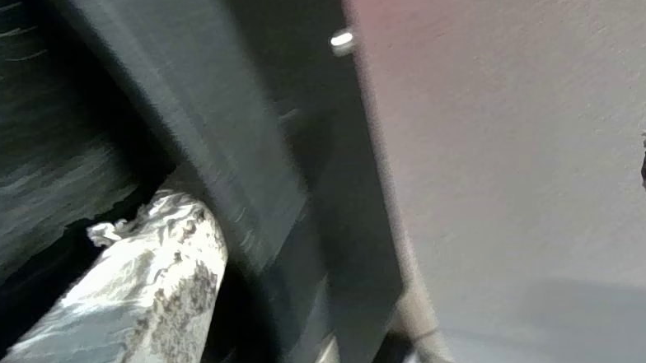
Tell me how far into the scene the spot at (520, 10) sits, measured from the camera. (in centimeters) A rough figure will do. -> ~24 cm.
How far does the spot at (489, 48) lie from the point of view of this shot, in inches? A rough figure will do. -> ~11 in.
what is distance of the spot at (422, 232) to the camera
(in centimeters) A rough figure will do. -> ~44 cm.
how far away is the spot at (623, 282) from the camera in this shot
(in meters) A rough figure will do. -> ~0.37 m.
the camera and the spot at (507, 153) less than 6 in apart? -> No.
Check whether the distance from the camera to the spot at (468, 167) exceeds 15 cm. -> Yes.
